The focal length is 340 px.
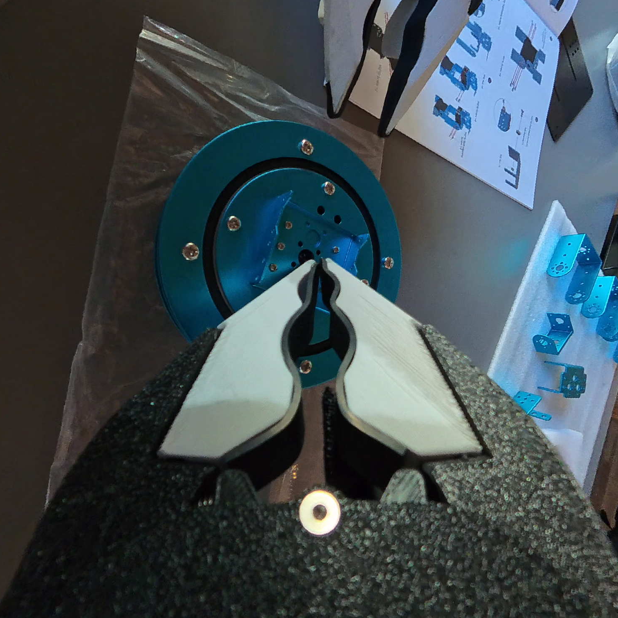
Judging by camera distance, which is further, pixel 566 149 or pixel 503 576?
pixel 566 149

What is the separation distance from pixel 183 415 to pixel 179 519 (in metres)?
0.023

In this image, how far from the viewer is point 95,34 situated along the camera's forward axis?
0.173 metres

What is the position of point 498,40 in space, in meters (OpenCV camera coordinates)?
(0.194, -0.274, 0.322)

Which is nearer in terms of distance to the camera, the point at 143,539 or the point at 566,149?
the point at 143,539

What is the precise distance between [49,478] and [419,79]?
0.888 feet

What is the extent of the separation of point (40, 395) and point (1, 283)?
0.185 feet

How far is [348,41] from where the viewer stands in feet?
0.478

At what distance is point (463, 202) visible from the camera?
1.034 ft

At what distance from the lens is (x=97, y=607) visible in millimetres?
45

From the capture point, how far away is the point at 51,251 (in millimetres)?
172

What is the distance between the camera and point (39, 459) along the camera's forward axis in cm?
17.6

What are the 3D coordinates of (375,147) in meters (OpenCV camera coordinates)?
(0.055, -0.130, 0.262)

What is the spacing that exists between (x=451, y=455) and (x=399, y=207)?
24.8 cm

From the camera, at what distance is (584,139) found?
422 mm

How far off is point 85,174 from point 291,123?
0.111 meters

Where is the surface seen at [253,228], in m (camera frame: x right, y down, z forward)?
(-0.023, -0.035, 0.143)

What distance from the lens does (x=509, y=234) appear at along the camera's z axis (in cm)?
35.3

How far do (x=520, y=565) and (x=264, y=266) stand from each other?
113 millimetres

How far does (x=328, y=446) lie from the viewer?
254mm

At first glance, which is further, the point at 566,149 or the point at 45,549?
the point at 566,149
